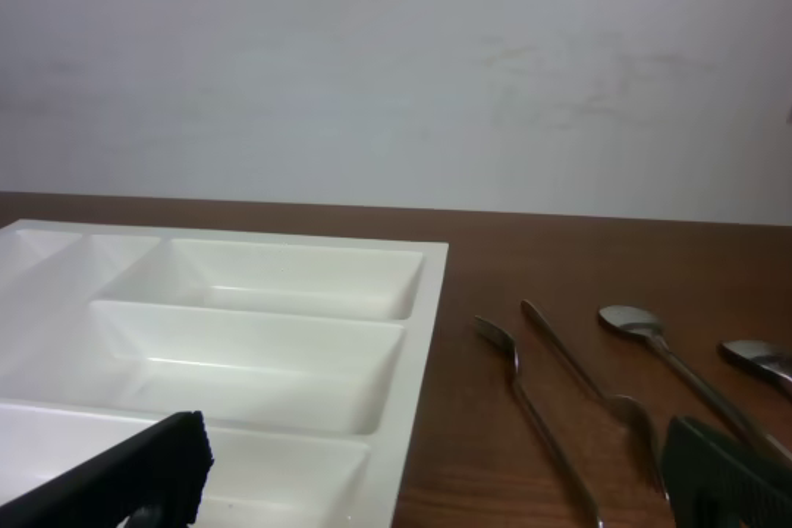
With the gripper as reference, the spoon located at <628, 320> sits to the right.
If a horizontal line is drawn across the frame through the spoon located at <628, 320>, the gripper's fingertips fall below it.
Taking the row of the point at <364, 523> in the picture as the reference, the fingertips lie above it.
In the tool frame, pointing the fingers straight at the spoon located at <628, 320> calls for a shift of 6.6 inches right and 5.6 inches down.
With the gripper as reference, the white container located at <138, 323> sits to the left.
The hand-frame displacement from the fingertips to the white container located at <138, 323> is 8.8 inches left, 4.7 inches down and 9.2 inches forward.
